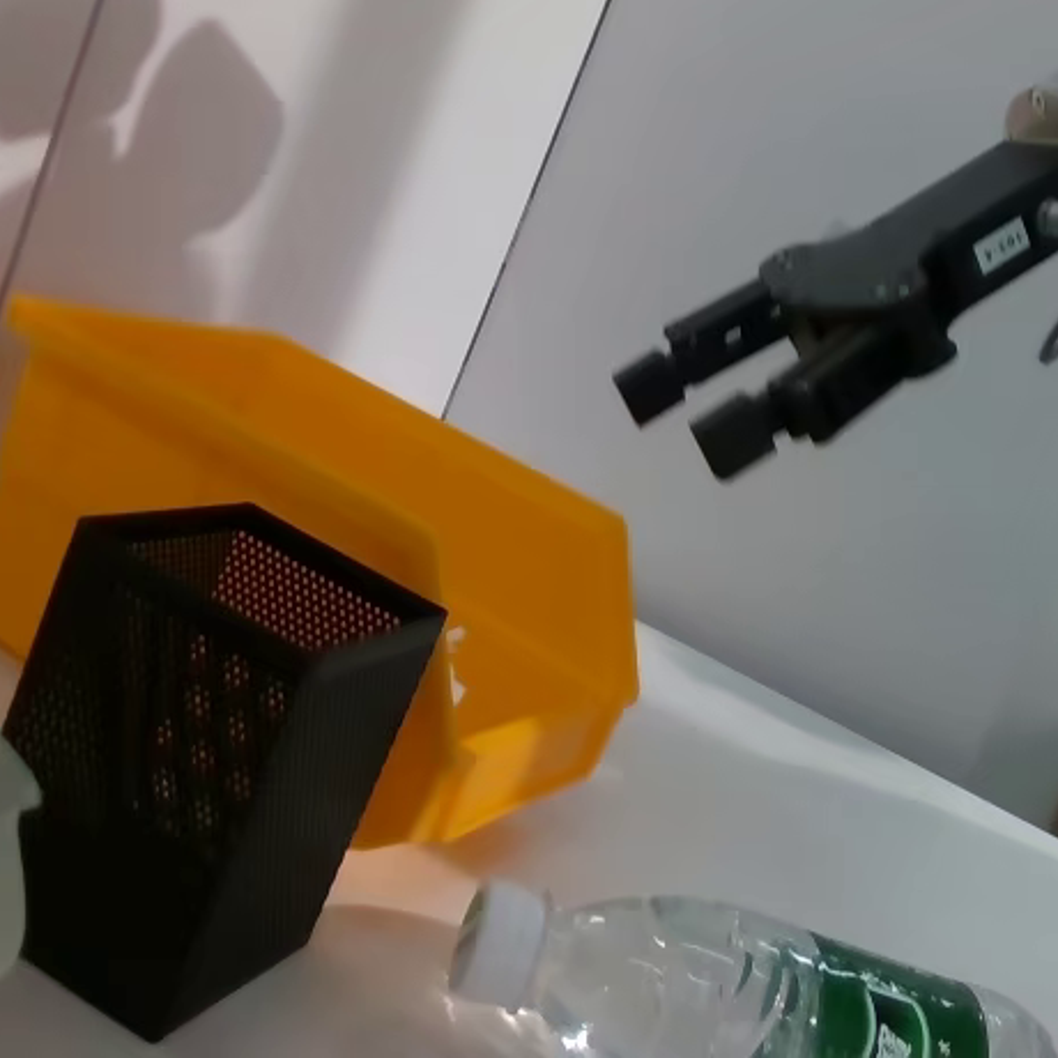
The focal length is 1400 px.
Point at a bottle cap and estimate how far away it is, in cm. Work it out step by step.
Position in the image: (500, 944)
Opposite edges: (484, 1001), (515, 886)
Apparent span = √((515 − 484)² + (1001 − 886)²) = 119 px
Real span ≈ 3.2 cm
Distance = focal length × real span / apparent span = 1400 × 3.2 / 119 = 37.6 cm
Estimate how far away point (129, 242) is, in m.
0.57
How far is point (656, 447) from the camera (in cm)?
89.6
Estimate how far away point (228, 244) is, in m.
0.63
